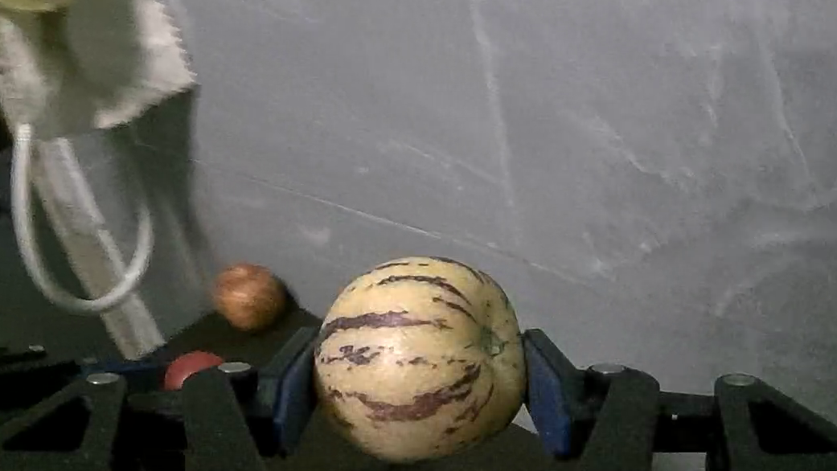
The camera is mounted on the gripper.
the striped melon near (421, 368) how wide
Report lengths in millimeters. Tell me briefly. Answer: The striped melon near (421, 368) has a width of 44 mm.
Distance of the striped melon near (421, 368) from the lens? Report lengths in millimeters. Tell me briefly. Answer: In camera coordinates, the striped melon near (421, 368) has a depth of 111 mm.
